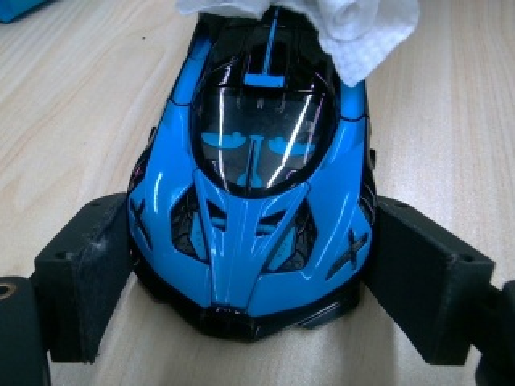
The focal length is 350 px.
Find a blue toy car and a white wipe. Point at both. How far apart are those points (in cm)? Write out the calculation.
Blue toy car: pixel (251, 190), depth ≈ 8.3 cm
White wipe: pixel (362, 26), depth ≈ 10.2 cm
Gap across the image ≈ 6.0 cm
Depth gap = 10.2 - 8.3 = 1.9 cm
Straight-line distance = √(gap across the image² + depth gap²) = √(6.0² + 1.9²) = 6.3 cm
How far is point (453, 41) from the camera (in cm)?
15.1
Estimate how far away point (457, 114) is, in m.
0.130
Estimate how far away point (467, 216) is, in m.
0.110
